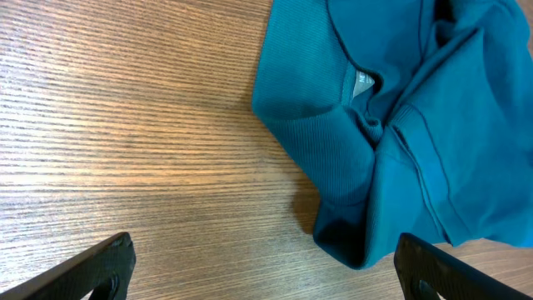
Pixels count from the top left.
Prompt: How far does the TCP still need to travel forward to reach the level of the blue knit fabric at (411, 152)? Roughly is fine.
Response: 12 centimetres.

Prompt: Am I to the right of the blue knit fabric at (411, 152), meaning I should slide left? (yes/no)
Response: No.

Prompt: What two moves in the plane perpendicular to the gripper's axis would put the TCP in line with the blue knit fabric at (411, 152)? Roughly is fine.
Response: Right 11 centimetres, down 2 centimetres.

